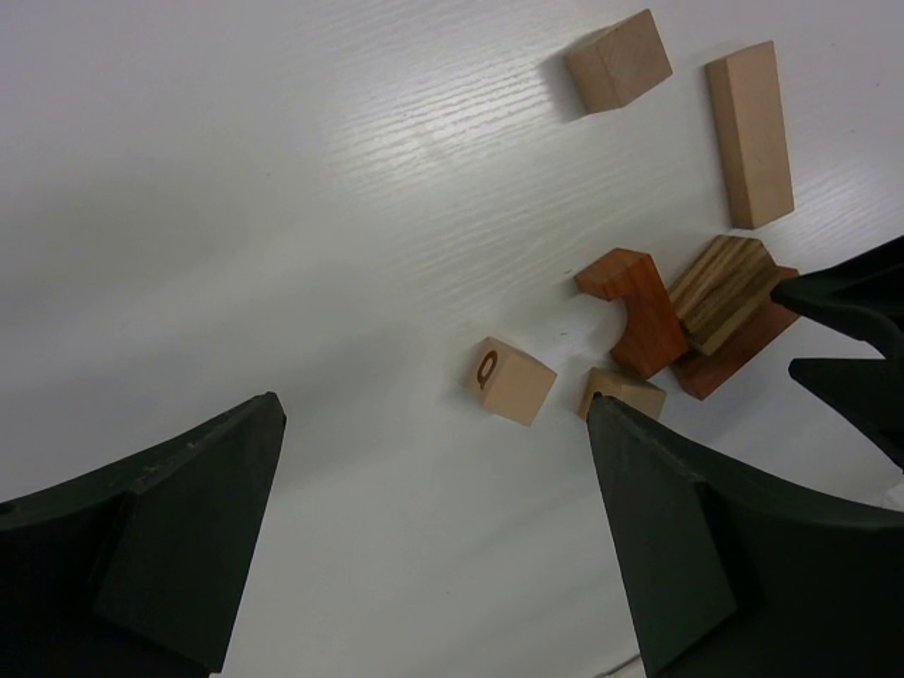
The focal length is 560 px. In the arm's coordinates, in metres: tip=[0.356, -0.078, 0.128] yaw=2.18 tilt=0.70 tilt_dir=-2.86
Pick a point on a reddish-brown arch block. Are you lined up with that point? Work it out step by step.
Reddish-brown arch block: pixel (651, 345)
Spot straight below the gripper: (374, 325)
Offset right in the image ~ 0.140 m
Offset up in the image ~ -0.015 m
Image right, in the arm's axes = (cos(yaw), sin(yaw)) = (cos(2.18), sin(2.18)) = (-0.572, 0.820)
Image up, in the arm's axes = (-sin(yaw), cos(yaw)) = (-0.820, -0.572)
Move = offset right * image right + offset up * image up = 0.140 * (-0.572, 0.820) + (-0.015) * (-0.820, -0.572) = (-0.068, 0.123) m
Goal = tip + move = (0.356, -0.078) + (-0.068, 0.123) = (0.288, 0.045) m
Length of the move = sqrt((-0.068)**2 + 0.123**2) = 0.141 m
Lined up (within 0.02 m)? 0.141 >= 0.02, so no
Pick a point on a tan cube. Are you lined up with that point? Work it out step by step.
Tan cube: pixel (619, 62)
Spot straight below the gripper: (374, 325)
Offset right in the image ~ 0.105 m
Offset up in the image ~ 0.116 m
Image right, in the arm's axes = (cos(yaw), sin(yaw)) = (cos(2.18), sin(2.18)) = (-0.572, 0.820)
Image up, in the arm's axes = (-sin(yaw), cos(yaw)) = (-0.820, -0.572)
Move = offset right * image right + offset up * image up = 0.105 * (-0.572, 0.820) + 0.116 * (-0.820, -0.572) = (-0.155, 0.020) m
Goal = tip + move = (0.356, -0.078) + (-0.155, 0.020) = (0.201, -0.058) m
Length of the move = sqrt((-0.155)**2 + 0.020**2) = 0.156 m
Lined up (within 0.02 m)? 0.156 >= 0.02, so no
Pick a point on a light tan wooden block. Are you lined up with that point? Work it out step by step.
Light tan wooden block: pixel (510, 382)
Spot straight below the gripper: (374, 325)
Offset right in the image ~ 0.060 m
Offset up in the image ~ -0.026 m
Image right, in the arm's axes = (cos(yaw), sin(yaw)) = (cos(2.18), sin(2.18)) = (-0.572, 0.820)
Image up, in the arm's axes = (-sin(yaw), cos(yaw)) = (-0.820, -0.572)
Move = offset right * image right + offset up * image up = 0.060 * (-0.572, 0.820) + (-0.026) * (-0.820, -0.572) = (-0.013, 0.064) m
Goal = tip + move = (0.356, -0.078) + (-0.013, 0.064) = (0.343, -0.014) m
Length of the move = sqrt((-0.013)**2 + 0.064**2) = 0.065 m
Lined up (within 0.02 m)? 0.065 >= 0.02, so no
